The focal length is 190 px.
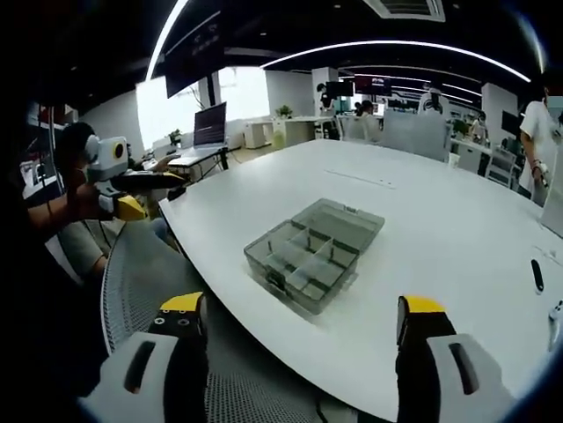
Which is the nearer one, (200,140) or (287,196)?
(287,196)

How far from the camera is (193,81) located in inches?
27.82

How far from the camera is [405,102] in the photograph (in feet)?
12.082

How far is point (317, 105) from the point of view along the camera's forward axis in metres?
5.724

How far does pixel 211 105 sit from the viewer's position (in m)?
0.903

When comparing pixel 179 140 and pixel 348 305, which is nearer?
pixel 348 305

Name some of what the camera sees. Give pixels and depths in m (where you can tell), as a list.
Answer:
- tabletop [440,220]: 0.394 m
- box [312,254]

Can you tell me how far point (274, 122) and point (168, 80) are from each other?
12.676 ft

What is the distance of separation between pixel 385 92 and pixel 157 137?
15.694 feet

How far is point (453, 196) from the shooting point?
1.631 ft

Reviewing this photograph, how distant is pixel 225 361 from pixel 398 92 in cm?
610.4

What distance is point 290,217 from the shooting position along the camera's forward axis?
478 millimetres

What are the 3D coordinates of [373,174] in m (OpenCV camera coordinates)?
(0.307, -0.157, 0.680)

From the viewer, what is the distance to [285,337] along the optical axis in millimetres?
218

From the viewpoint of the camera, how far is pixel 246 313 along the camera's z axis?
0.257 meters

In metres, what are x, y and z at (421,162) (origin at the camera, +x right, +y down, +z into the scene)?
(0.687, -0.284, 0.819)

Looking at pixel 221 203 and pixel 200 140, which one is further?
pixel 200 140

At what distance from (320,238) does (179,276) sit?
0.919 ft
